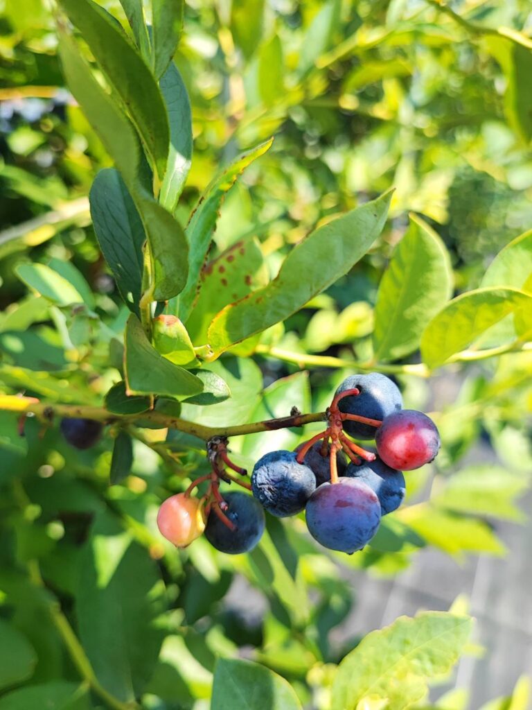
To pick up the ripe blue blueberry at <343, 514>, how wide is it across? Somewhere near 0.016 meters.
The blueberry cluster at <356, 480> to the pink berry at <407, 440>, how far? 0.015 meters
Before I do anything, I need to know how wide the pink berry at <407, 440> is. Something like 0.014 meters.
